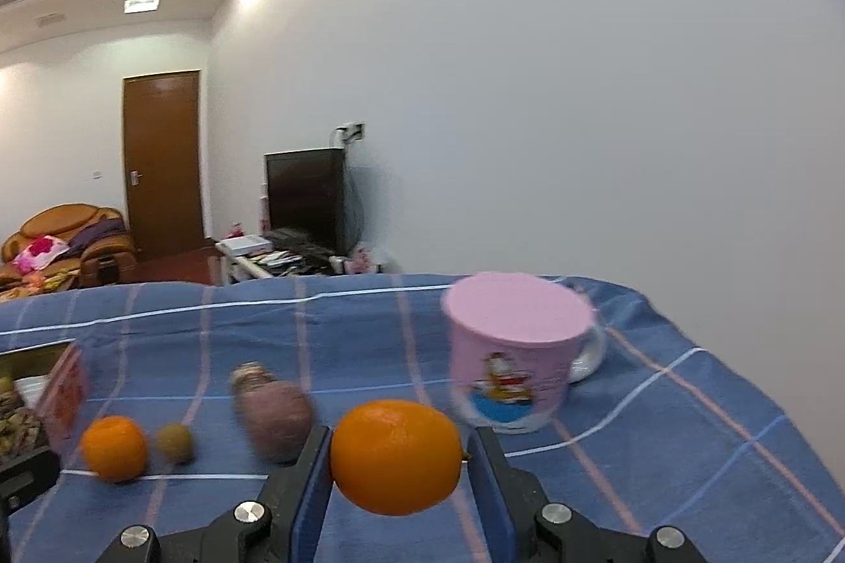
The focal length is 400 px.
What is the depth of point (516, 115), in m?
0.945
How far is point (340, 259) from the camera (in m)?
1.494
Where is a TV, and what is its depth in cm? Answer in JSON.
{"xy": [303, 182], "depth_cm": 165.6}
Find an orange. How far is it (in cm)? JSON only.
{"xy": [395, 453], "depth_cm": 10.0}
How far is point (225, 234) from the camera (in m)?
3.489
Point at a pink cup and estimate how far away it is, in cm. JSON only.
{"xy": [521, 330], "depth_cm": 22.9}
